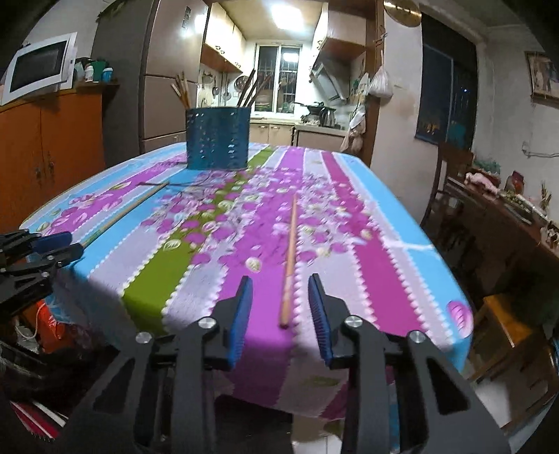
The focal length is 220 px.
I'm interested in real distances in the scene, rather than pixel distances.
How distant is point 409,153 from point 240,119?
157.1 centimetres

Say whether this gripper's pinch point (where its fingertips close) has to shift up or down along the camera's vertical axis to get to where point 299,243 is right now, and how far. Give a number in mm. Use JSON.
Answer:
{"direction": "up", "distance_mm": 23}

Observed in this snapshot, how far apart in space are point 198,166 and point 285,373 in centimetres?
44.0

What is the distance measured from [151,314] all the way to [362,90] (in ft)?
5.92

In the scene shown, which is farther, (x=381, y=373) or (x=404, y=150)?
(x=404, y=150)

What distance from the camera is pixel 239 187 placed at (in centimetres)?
35.8

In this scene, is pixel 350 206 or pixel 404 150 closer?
pixel 350 206

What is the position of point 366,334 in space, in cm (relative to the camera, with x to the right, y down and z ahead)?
(3.1, 3.8, 6.7)

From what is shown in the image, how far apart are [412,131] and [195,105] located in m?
1.64

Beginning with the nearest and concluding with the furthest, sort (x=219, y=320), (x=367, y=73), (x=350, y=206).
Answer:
(x=219, y=320), (x=350, y=206), (x=367, y=73)

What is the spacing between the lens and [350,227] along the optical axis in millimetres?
267

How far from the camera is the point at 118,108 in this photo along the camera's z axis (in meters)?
0.76

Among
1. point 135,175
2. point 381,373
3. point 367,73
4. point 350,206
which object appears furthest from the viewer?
point 367,73

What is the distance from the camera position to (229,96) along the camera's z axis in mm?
3038

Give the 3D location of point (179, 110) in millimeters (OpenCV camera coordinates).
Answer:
(-626, -742, 1055)

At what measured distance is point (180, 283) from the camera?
0.16 meters

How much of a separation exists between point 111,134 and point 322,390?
138.4 centimetres

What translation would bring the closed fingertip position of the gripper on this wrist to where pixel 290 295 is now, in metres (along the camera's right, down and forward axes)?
(0.006, 0.014, 0.033)

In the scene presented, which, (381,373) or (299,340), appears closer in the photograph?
(381,373)

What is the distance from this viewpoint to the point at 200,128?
39.3 centimetres

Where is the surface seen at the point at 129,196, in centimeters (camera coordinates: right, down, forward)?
(-26.5, -6.0, 30.3)

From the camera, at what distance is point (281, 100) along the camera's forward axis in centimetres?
320.4

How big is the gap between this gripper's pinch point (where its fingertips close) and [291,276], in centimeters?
5.2

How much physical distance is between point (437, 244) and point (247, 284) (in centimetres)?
183.5

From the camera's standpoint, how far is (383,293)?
16.7 cm

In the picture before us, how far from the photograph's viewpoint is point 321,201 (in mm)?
330

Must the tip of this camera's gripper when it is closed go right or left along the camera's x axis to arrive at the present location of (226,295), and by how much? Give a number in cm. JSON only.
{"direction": "left", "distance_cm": 4.3}
